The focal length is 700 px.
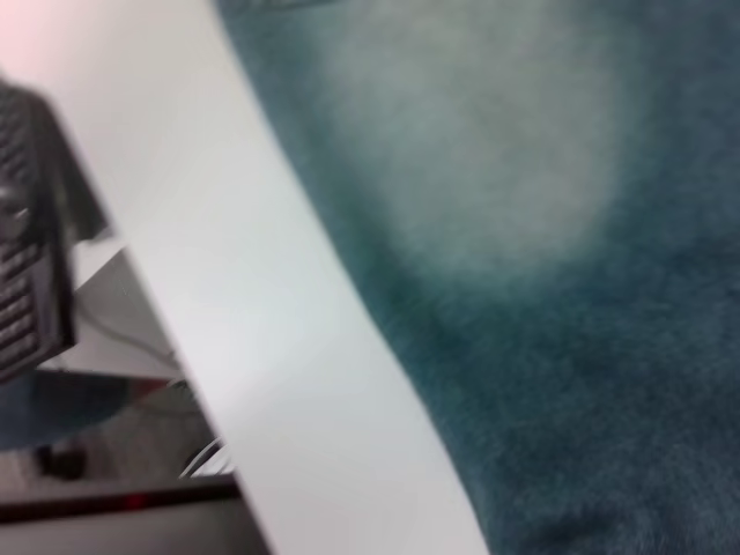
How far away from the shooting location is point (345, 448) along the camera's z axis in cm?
24.4

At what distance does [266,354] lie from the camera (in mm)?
267

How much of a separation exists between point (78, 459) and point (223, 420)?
1290 mm

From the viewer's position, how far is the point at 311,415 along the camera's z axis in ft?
0.83

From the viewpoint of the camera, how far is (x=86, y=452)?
1.40 metres

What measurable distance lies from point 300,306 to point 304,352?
0.058ft

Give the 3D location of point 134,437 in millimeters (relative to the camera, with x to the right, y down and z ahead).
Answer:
(-466, 304, 1352)

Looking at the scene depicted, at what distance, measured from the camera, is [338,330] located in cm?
25.4

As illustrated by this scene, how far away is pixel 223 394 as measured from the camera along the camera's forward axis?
273mm

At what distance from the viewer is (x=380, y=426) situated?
24.0cm

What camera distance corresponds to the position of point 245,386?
0.27m

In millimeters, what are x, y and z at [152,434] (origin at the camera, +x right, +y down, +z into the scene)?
(-427, 294, 1334)

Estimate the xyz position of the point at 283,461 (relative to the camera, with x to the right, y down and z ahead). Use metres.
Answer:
(-0.034, 0.066, 0.255)

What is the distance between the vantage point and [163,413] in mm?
1325
